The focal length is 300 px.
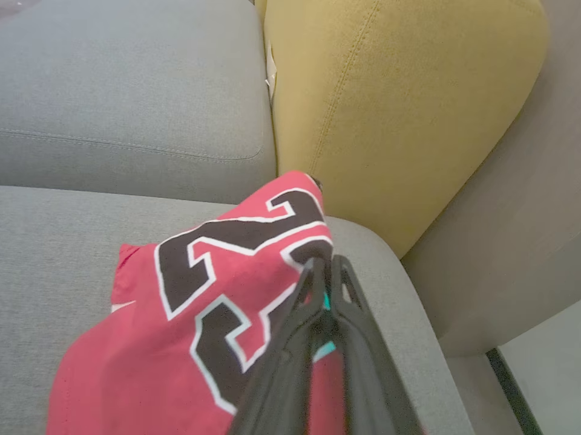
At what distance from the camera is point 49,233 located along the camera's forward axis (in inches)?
11.76

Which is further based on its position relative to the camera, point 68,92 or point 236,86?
point 236,86

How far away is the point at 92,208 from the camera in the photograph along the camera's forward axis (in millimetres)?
342

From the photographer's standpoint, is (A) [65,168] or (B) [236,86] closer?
(A) [65,168]

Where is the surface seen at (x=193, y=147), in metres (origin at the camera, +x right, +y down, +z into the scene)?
(-0.152, -0.110, 0.503)

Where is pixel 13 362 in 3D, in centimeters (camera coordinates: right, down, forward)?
(-18.9, 9.9, 20.7)

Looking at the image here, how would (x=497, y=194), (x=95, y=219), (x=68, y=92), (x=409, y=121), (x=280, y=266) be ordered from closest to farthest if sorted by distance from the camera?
(x=280, y=266) → (x=95, y=219) → (x=409, y=121) → (x=497, y=194) → (x=68, y=92)

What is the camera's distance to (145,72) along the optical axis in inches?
23.87

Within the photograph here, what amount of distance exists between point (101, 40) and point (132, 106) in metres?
0.256

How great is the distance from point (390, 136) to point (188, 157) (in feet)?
1.013

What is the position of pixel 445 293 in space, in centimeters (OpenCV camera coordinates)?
(29.5, 14.5, 52.9)

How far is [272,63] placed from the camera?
0.814 metres

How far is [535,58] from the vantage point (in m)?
0.343

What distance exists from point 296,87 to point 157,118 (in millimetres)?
235

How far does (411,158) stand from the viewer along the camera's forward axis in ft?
1.392

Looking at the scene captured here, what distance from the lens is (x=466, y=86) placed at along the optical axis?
0.355 metres

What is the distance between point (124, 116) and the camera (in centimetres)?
50.2

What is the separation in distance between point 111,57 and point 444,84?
0.602 m

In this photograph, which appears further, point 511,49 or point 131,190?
point 131,190

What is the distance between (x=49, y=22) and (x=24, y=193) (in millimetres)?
560

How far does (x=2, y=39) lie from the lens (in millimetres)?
592

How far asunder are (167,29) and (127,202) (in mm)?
637

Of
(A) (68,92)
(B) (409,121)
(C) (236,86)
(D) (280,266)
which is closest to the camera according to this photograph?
(D) (280,266)
